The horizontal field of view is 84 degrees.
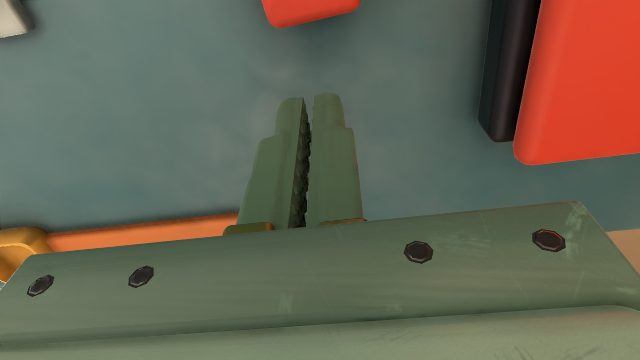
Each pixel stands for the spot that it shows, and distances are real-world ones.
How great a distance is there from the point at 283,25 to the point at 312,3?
0.043 feet

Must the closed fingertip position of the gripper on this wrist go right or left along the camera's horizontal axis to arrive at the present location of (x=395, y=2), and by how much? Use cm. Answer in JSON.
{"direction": "right", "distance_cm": 3.6}

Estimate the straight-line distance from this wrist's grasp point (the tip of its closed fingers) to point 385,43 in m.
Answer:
0.051

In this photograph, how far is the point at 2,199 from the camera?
23.3 cm

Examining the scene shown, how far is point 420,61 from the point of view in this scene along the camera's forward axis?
169mm

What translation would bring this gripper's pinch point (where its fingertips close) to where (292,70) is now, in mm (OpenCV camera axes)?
(-10, -27, 23)

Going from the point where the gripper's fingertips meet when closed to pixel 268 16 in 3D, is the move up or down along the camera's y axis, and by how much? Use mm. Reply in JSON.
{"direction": "up", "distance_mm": 31}

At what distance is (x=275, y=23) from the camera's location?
127 mm

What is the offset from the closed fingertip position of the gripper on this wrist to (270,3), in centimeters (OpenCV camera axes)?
(-1.4, -3.4, -2.8)

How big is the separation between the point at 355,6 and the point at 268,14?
0.101 ft

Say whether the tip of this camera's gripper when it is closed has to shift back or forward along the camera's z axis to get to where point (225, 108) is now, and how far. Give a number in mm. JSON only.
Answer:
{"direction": "forward", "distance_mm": 37}

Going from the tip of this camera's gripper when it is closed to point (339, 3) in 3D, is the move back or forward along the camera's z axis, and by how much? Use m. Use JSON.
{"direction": "back", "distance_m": 0.029}

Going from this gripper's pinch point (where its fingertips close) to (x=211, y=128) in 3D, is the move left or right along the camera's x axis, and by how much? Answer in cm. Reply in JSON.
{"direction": "left", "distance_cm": 5.7}

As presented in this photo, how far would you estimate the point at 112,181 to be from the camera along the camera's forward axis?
22.1 cm

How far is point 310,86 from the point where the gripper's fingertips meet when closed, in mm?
34

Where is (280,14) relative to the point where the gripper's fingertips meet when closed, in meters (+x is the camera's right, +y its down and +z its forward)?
(-0.011, -0.031, -0.026)

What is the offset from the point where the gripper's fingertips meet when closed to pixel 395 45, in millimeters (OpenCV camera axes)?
(38, -35, 14)

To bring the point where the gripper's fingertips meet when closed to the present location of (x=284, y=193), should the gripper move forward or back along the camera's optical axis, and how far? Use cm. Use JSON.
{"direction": "back", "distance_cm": 5.2}

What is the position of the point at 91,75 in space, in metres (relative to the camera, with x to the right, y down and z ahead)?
(-0.114, -0.052, 0.177)
